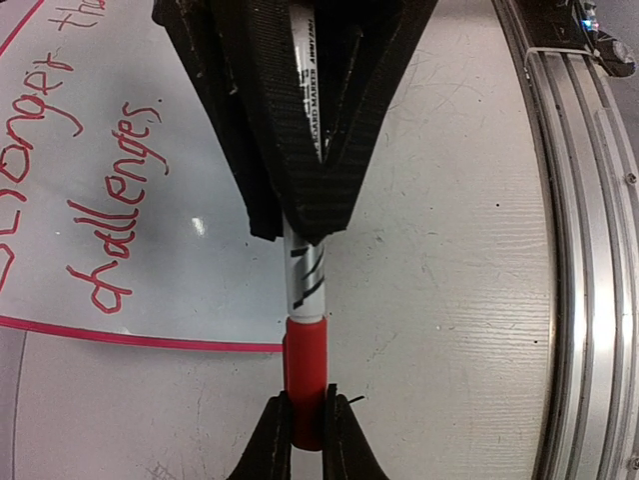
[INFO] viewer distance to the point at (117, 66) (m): 0.24
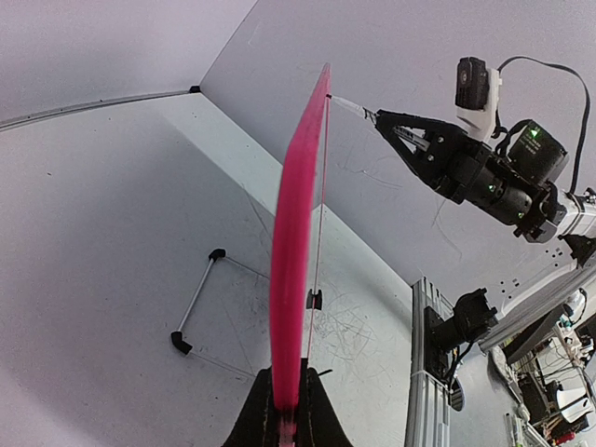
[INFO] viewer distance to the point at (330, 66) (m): 0.63
